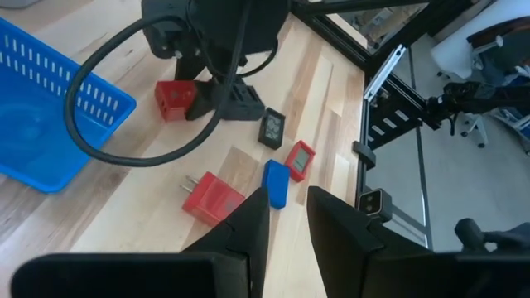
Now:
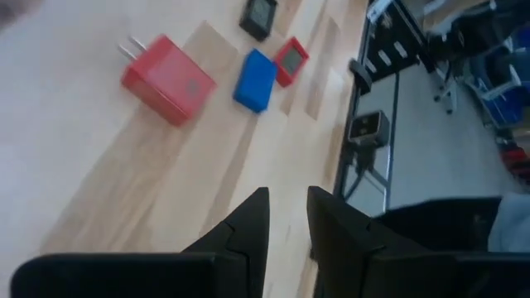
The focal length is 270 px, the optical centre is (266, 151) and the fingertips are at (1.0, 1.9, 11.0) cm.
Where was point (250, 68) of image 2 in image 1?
[269, 176]
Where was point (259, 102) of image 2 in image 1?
[279, 202]
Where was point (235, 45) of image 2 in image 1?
[256, 158]
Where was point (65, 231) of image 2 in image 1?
out of view
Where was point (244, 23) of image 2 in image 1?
[262, 139]
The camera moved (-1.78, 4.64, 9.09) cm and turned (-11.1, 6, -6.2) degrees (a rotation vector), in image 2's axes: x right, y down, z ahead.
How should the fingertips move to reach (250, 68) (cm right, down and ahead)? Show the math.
Match in image 1: (269, 176)
Lens distortion: small
Without the rotation = (269, 176) rotated by (11.1, -6, 6.2) degrees = (241, 122)
Shift in y = 122 − 68 = 54 px
Pixels from centre = 122 − 151 = -29 px
Depth = (focal length × move down − pixels from centre × move ahead) ÷ shift = (270 × 4.64 − (-29) × 9.09) ÷ 54 = (1252.8 − (-263.61)) ÷ 54 = 1516.41 ÷ 54 = 28.1 cm
Right of the camera = (x − centre x) × depth ÷ focal length = (250 − 266) × 28.1 ÷ 270 = -1.7 cm
Down from the camera = (y − centre y) × depth ÷ focal length = (68 − 151) × 28.1 ÷ 270 = -8.6 cm
From the fingertips = (right, down, depth) − fingertips = (-1.7, -8.6, 28.1) − (1.0, 1.9, 11.0) = (-2.7, -10.5, 17.1) cm
Between the fingers? no
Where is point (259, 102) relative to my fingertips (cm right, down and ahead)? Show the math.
Match in image 1: (279, 202)
Lens distortion: small
Without the rotation = (279, 202) rotated by (11.1, -6, 6.2) degrees = (248, 149)
Shift in y = 149 − 102 = 47 px
Pixels from centre = 149 − 151 = -2 px
Depth = (focal length × move down − pixels from centre × move ahead) ÷ shift = (270 × 4.64 − (-2) × 9.09) ÷ 47 = (1252.8 − (-18.18)) ÷ 47 = 1270.98 ÷ 47 = 27.0 cm
Right of the camera = (x − centre x) × depth ÷ focal length = (259 − 266) × 27.0 ÷ 270 = -0.7 cm
Down from the camera = (y − centre y) × depth ÷ focal length = (102 − 151) × 27.0 ÷ 270 = -4.9 cm
From the fingertips = (right, down, depth) − fingertips = (-0.7, -4.9, 27.0) − (1.0, 1.9, 11.0) = (-1.7, -6.8, 16.0) cm
Between the fingers? no
